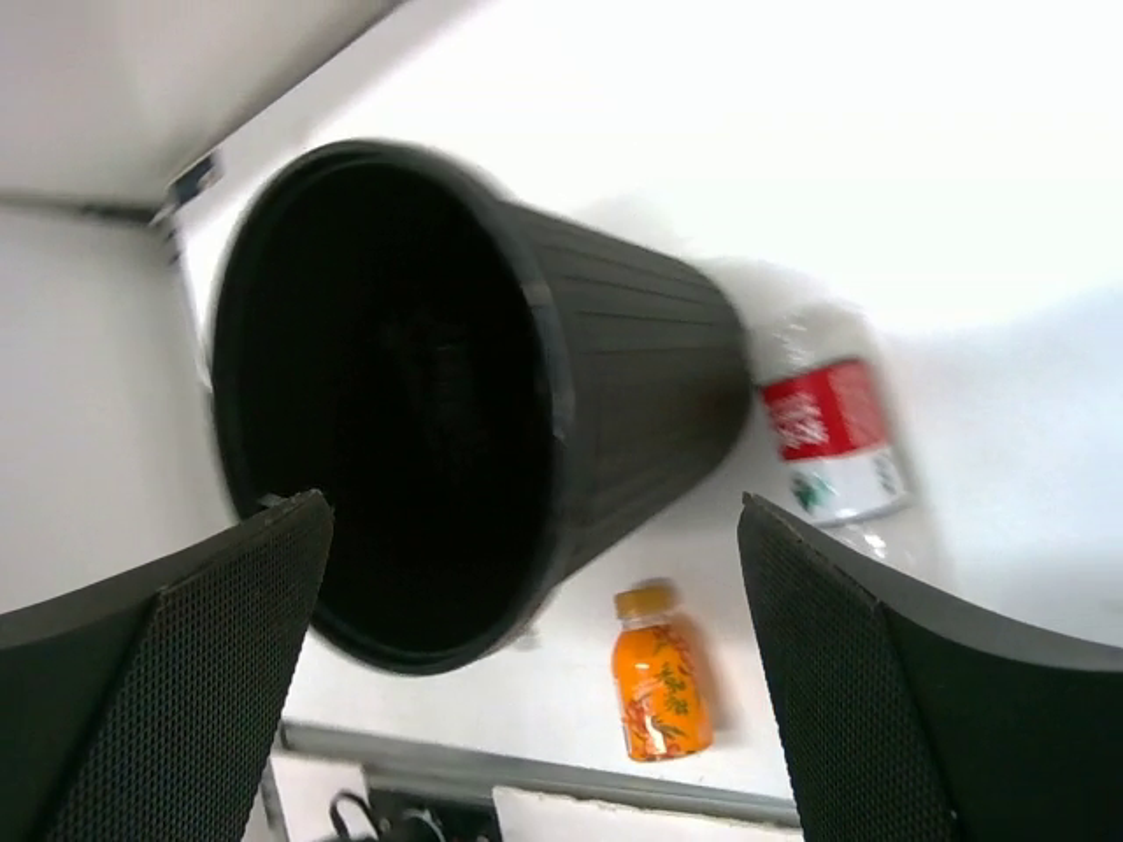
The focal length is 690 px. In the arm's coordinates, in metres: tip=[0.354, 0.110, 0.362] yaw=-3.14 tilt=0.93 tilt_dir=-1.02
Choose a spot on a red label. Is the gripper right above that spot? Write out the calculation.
Red label: at (825, 411)
Where the gripper would land: (851, 406)
Offset right in the picture: about -0.013 m
Offset up in the picture: about -0.003 m
Picture right, in the arm's axes = (cos(yaw), sin(yaw)) = (cos(-3.14), sin(-3.14)) = (-1.000, -0.002)
Picture up, in the arm's axes = (-sin(yaw), cos(yaw)) = (0.002, -1.000)
Move = offset right * picture right + offset up * picture up = -0.013 * (-1.000, -0.002) + (-0.003) * (0.002, -1.000) = (0.013, 0.003) m
Target = tip + move = (0.354, 0.110) + (0.013, 0.003) = (0.367, 0.113) m
Length of the move = sqrt(0.013^2 + 0.003^2) = 0.013 m
Lined up (within 0.02 m)? 0.013 < 0.02, so yes
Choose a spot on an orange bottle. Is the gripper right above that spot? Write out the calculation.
Orange bottle: at (664, 711)
Where the gripper would land: (851, 406)
Offset right in the picture: about -0.108 m
Offset up in the picture: about -0.218 m
Picture right, in the arm's axes = (cos(yaw), sin(yaw)) = (cos(-3.14), sin(-3.14)) = (-1.000, -0.002)
Picture up, in the arm's axes = (-sin(yaw), cos(yaw)) = (0.002, -1.000)
Move = offset right * picture right + offset up * picture up = -0.108 * (-1.000, -0.002) + (-0.218) * (0.002, -1.000) = (0.108, 0.218) m
Target = tip + move = (0.354, 0.110) + (0.108, 0.218) = (0.462, 0.328) m
Length of the move = sqrt(0.108^2 + 0.218^2) = 0.243 m
Lined up (within 0.02 m)? 0.243 >= 0.02, so no
